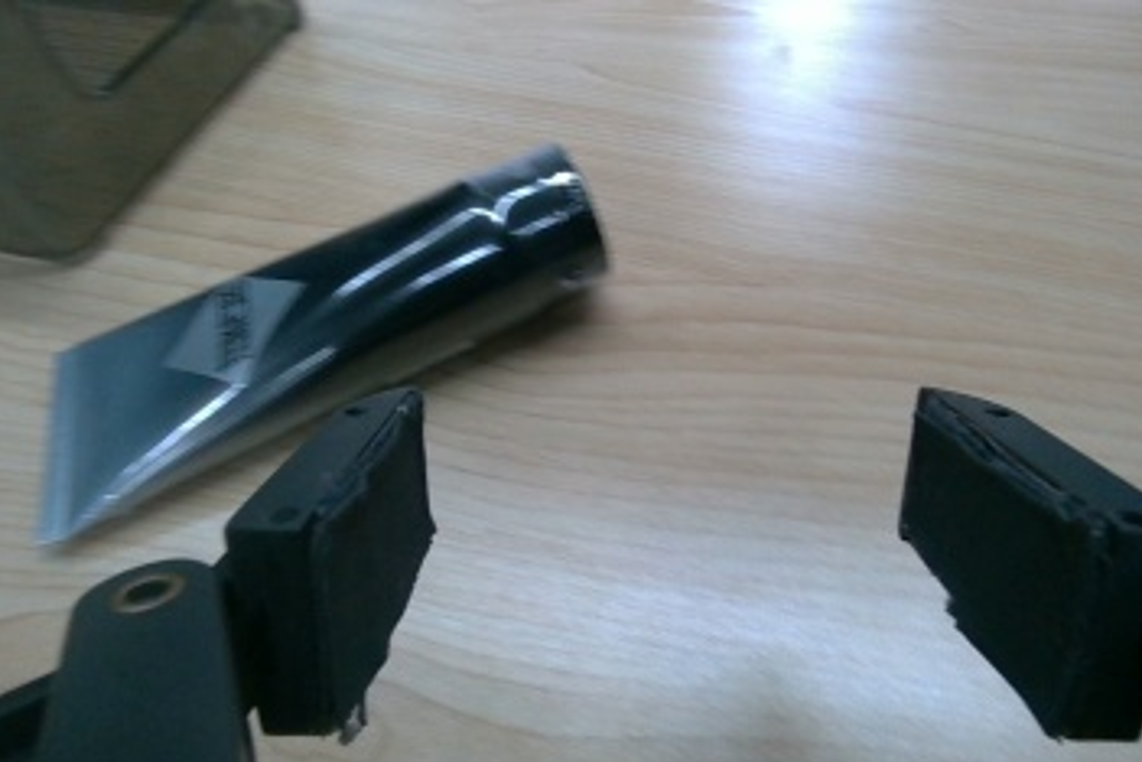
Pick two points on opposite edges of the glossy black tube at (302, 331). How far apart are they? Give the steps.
Physical size ≈ 14.1 cm
Endpoints: (50, 453), (587, 196)
Apparent size = √((587 − 50)² + (453 − 196)²) = 595 px
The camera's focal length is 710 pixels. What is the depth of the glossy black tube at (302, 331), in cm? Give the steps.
Depth = focal length × physical size / apparent size = 710 × 14.1 / 595 = 16.8 cm
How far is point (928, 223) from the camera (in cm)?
21.0
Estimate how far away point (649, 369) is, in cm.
18.2
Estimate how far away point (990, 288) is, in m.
0.195
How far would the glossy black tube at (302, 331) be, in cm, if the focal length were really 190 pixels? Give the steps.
Depth = focal length × physical size / apparent size = 190 × 14.1 / 595 = 4.5 cm
